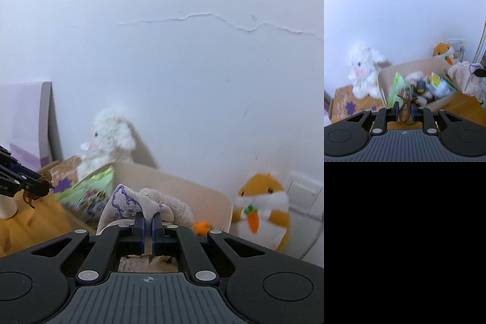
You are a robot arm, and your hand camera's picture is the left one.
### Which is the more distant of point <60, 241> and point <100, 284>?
Point <60, 241>.

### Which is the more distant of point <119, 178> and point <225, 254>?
Point <119, 178>.

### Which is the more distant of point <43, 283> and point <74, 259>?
Point <74, 259>.

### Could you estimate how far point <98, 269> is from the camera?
51 millimeters.

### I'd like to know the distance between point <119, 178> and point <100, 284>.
299 millimeters.

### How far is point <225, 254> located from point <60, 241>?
84 millimeters.

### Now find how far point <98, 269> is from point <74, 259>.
18 millimeters.

